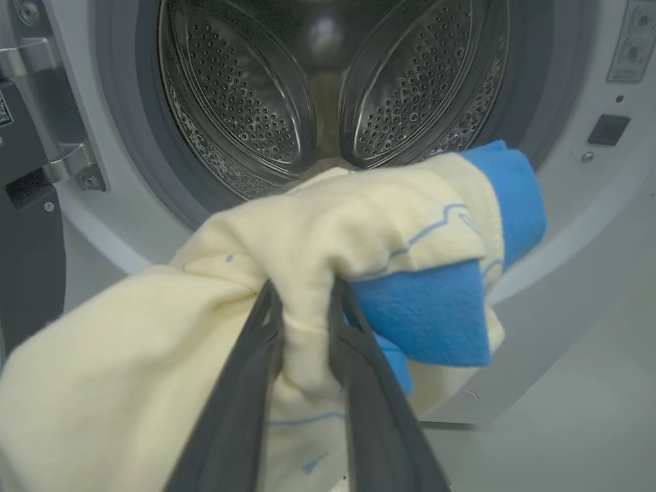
camera range to the steel drum near (334, 82) (metres) ... 0.552
nearer the camera, the surface at (612, 89) or the surface at (641, 221) ... surface at (612, 89)
spatial distance the surface at (526, 121) to the surface at (641, 221) (metres) ... 0.139
the surface at (121, 44) camera depth (metres) ... 0.199
the surface at (430, 118) to the surface at (41, 236) depth separation (metres) ... 0.368
range the surface at (612, 89) to the steel drum near (334, 82) (metres) ... 0.402
